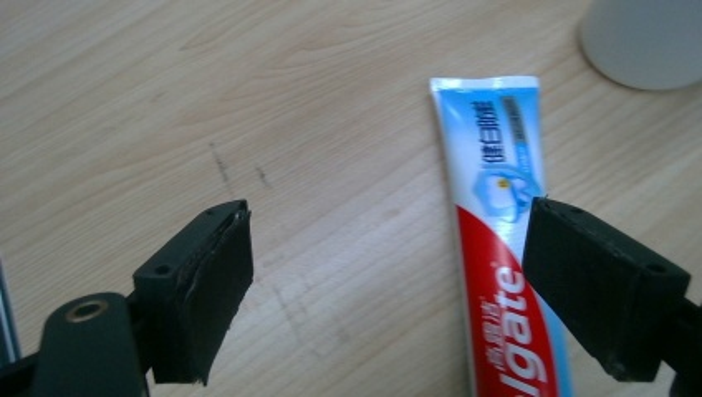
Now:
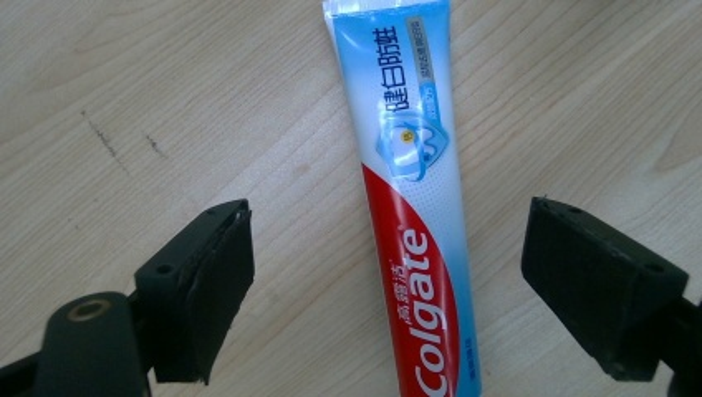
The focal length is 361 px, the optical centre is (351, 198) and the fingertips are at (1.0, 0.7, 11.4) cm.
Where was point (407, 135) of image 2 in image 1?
[502, 183]
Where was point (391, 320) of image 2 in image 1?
[477, 364]
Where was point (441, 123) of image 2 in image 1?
[534, 177]
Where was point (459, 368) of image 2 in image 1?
out of view
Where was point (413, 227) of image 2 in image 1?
[507, 265]
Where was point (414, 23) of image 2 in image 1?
[508, 101]
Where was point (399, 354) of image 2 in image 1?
out of view
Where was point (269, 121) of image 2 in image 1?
[368, 168]
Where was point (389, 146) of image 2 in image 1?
[485, 190]
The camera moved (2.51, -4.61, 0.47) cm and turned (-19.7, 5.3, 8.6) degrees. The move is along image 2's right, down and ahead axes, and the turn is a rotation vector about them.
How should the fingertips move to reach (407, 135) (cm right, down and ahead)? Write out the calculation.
In image 1: (502, 183)
Lens distortion: small
Corrected for the turn = (502, 183) rotated by (19.7, -5.3, -8.6) degrees = (461, 33)
Shift in y = 33 − 135 = -102 px
Pixels from centre = 33 − 198 = -165 px
Depth = (focal length × move down − pixels from centre × move ahead) ÷ shift = (361 × (-4.61) − (-165) × 0.47) ÷ (-102) = (-1664.21 − (-77.55)) ÷ (-102) = -1586.66 ÷ (-102) = 15.6 cm
Right of the camera = (x − centre x) × depth ÷ focal length = (407 − 351) × 15.6 ÷ 361 = 2.4 cm
Down from the camera = (y − centre y) × depth ÷ focal length = (135 − 198) × 15.6 ÷ 361 = -2.7 cm
From the fingertips = (right, down, depth) − fingertips = (2.4, -2.7, 15.6) − (1.0, 0.7, 11.4) = (1.4, -3.4, 4.2) cm
Would closing now pinch that exact spot? no
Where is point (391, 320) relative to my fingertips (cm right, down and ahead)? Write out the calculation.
In image 1: (477, 364)
Lens distortion: small
Corrected for the turn = (477, 364) rotated by (19.7, -5.3, -8.6) degrees = (444, 212)
Shift in y = 212 − 320 = -108 px
Pixels from centre = 212 − 198 = 14 px
Depth = (focal length × move down − pixels from centre × move ahead) ÷ shift = (361 × (-4.61) − 14 × 0.47) ÷ (-108) = (-1664.21 − 6.58) ÷ (-108) = -1670.79 ÷ (-108) = 15.5 cm
Right of the camera = (x − centre x) × depth ÷ focal length = (391 − 351) × 15.5 ÷ 361 = 1.7 cm
Down from the camera = (y − centre y) × depth ÷ focal length = (320 − 198) × 15.5 ÷ 361 = 5.2 cm
From the fingertips = (right, down, depth) − fingertips = (1.7, 5.2, 15.5) − (1.0, 0.7, 11.4) = (0.7, 4.5, 4.1) cm
Would closing now pinch that exact spot? no
